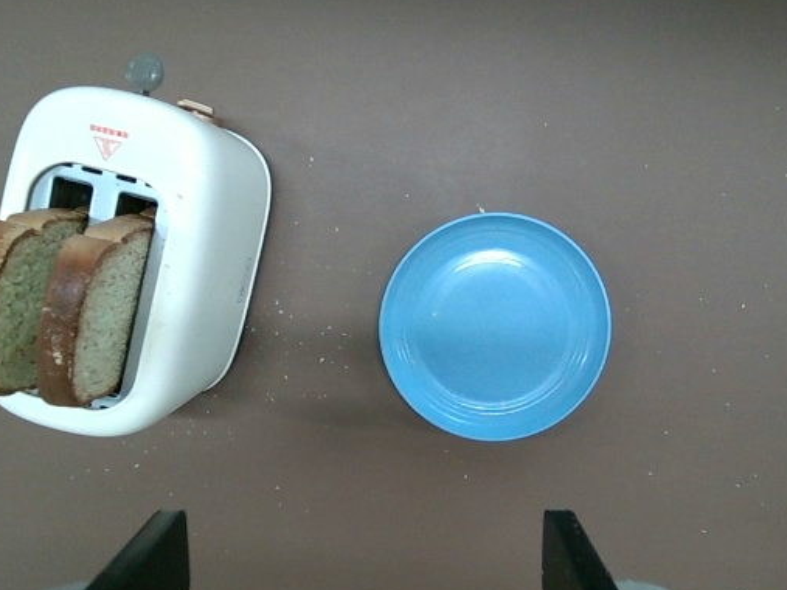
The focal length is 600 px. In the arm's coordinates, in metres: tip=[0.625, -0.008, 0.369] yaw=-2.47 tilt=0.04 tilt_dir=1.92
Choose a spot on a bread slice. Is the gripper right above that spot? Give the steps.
Bread slice: at (5, 269)
Spot straight below the gripper: (399, 316)
Error right in the picture ≈ -0.201 m
Error up in the picture ≈ 0.061 m
Picture right, in the arm's axes = (cos(yaw), sin(yaw)) = (cos(-2.47), sin(-2.47)) = (-0.783, -0.622)
Picture up, in the arm's axes = (-sin(yaw), cos(yaw)) = (0.622, -0.783)
Move = error right × picture right + error up × picture up = -0.201 × (-0.783, -0.622) + 0.061 × (0.622, -0.783) = (0.195, 0.077) m
Goal = tip + move = (0.625, -0.008) + (0.195, 0.077) = (0.820, 0.069) m
Distance to move = √(0.195² + 0.077²) = 0.210 m
Lined up (within 0.02 m)? 0.210 ≥ 0.02, so no
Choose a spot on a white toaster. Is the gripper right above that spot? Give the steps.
White toaster: at (115, 152)
Spot straight below the gripper: (399, 316)
Error right in the picture ≈ -0.166 m
Error up in the picture ≈ 0.127 m
Picture right, in the arm's axes = (cos(yaw), sin(yaw)) = (cos(-2.47), sin(-2.47)) = (-0.783, -0.622)
Picture up, in the arm's axes = (-sin(yaw), cos(yaw)) = (0.622, -0.783)
Move = error right × picture right + error up × picture up = -0.166 × (-0.783, -0.622) + 0.127 × (0.622, -0.783) = (0.209, 0.004) m
Goal = tip + move = (0.625, -0.008) + (0.209, 0.004) = (0.834, -0.004) m
Distance to move = √(0.209² + 0.004²) = 0.209 m
Lined up (within 0.02 m)? 0.209 ≥ 0.02, so no
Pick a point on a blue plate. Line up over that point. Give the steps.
Blue plate: at (495, 312)
Spot straight below the gripper: (399, 316)
Error right in the picture ≈ 0.084 m
Error up in the picture ≈ 0.000 m
Picture right, in the arm's axes = (cos(yaw), sin(yaw)) = (cos(-2.47), sin(-2.47)) = (-0.783, -0.622)
Picture up, in the arm's axes = (-sin(yaw), cos(yaw)) = (0.622, -0.783)
Move = error right × picture right + error up × picture up = 0.084 × (-0.783, -0.622) + 0.000 × (0.622, -0.783) = (-0.066, -0.052) m
Goal = tip + move = (0.625, -0.008) + (-0.066, -0.052) = (0.559, -0.060) m
Distance to move = √((-0.066)² + (-0.052)²) = 0.084 m
Lined up already (within 0.02 m)? 0.084 ≥ 0.02, so no
